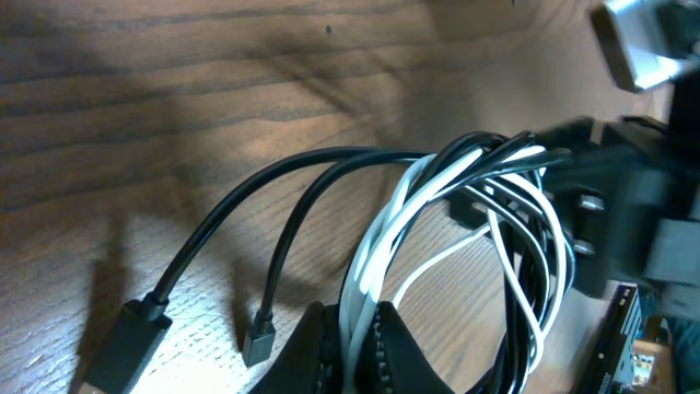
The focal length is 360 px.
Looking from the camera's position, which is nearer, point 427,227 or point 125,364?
point 125,364

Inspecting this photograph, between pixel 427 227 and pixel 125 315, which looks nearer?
pixel 125 315

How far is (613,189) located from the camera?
13.7 cm

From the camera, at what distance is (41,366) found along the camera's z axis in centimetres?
10.8

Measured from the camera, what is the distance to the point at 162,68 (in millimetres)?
130

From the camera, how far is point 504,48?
0.988 feet

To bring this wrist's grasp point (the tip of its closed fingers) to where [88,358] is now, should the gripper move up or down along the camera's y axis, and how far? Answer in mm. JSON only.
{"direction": "down", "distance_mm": 19}

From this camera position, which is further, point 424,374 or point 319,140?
point 319,140

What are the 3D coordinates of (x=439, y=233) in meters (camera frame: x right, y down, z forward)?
(0.058, 0.024, 0.240)

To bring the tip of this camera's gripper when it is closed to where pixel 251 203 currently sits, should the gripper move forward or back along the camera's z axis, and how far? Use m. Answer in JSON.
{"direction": "forward", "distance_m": 0.058}

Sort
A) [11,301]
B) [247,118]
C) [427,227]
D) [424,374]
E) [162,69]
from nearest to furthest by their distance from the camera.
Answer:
1. [424,374]
2. [11,301]
3. [162,69]
4. [247,118]
5. [427,227]

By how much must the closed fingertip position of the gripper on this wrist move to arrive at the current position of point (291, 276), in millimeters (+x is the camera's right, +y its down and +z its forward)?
(-27, 3, 70)

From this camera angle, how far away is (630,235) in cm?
14.0

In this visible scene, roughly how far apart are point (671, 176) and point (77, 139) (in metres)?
0.213

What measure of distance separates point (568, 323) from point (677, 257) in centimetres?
30.5

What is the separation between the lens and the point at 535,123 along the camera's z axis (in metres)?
0.342

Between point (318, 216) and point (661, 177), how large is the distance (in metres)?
0.142

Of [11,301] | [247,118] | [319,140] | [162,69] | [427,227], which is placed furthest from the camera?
[427,227]

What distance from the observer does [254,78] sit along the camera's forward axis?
0.154m

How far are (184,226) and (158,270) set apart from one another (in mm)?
18

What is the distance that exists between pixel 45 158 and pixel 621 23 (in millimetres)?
227

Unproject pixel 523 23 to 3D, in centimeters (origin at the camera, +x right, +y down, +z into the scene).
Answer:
(15.8, -16.0, 32.5)

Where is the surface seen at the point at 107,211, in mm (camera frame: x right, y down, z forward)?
(-83, 5, 119)

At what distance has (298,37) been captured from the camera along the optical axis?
0.552 ft

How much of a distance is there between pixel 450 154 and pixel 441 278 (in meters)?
0.162

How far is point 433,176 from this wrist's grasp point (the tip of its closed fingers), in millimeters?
45

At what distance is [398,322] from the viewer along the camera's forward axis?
0.080 meters
